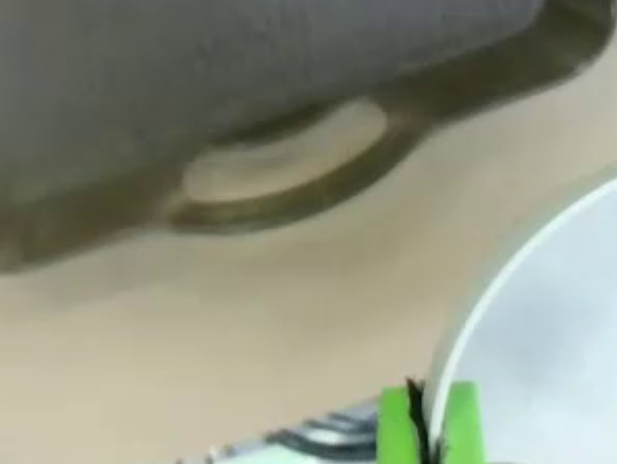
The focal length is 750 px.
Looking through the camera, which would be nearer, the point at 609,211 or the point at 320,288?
the point at 609,211

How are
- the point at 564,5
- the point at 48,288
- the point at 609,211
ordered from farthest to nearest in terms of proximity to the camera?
the point at 48,288 > the point at 564,5 > the point at 609,211

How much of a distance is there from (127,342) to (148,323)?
14 millimetres

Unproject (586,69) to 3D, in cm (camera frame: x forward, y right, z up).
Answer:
(30.1, 11.9, 6.8)

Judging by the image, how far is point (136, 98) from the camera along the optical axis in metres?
0.287

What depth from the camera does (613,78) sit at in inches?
11.95

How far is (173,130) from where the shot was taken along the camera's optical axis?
29.3 centimetres

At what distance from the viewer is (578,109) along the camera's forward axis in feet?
1.008

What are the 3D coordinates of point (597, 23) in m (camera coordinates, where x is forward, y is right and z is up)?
(0.270, 0.112, 0.080)

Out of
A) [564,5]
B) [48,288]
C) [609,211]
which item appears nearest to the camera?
[609,211]

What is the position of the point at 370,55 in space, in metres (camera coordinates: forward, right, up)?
(0.289, 0.024, 0.069)

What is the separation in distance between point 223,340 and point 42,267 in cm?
8.8

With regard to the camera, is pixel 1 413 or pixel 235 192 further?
pixel 1 413

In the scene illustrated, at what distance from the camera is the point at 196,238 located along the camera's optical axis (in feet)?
1.031

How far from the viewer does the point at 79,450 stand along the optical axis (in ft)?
1.147

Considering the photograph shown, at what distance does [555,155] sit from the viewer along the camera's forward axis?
314 mm

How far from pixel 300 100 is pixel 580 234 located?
0.560 ft

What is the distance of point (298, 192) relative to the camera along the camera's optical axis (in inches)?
10.84

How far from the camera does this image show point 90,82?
282 mm

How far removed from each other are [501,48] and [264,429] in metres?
0.205

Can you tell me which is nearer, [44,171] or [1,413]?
[44,171]

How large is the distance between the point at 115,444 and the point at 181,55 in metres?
0.188

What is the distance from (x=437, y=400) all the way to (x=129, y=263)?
0.215 meters
